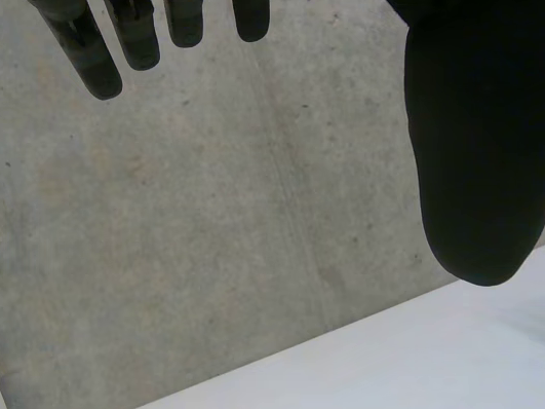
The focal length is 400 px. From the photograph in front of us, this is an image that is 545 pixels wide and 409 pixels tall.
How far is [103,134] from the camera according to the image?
0.683 metres

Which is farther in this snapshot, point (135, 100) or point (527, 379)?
point (135, 100)

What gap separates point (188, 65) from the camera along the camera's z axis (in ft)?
2.319

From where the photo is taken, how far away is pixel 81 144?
677 millimetres

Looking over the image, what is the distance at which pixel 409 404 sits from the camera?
543 mm

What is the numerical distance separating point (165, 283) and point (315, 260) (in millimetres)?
280

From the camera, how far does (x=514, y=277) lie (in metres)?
0.786

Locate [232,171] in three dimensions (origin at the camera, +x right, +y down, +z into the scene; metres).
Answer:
(-0.073, -0.061, 0.732)

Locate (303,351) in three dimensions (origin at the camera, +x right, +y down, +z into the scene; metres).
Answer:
(0.056, 0.268, 0.738)

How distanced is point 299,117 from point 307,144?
0.052 metres

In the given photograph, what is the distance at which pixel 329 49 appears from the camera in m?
0.760

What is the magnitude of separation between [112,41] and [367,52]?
47.1cm

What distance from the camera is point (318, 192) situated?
768mm

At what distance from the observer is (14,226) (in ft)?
2.171

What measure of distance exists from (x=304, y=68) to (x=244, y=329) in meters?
0.499

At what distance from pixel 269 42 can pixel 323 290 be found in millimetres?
477

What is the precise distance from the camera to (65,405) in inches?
27.17

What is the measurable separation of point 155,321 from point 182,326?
0.048m

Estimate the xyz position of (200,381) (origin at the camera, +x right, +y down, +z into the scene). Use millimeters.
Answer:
(-131, 322, 735)

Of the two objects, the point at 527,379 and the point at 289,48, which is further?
the point at 289,48

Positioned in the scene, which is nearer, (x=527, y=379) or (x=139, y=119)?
(x=527, y=379)
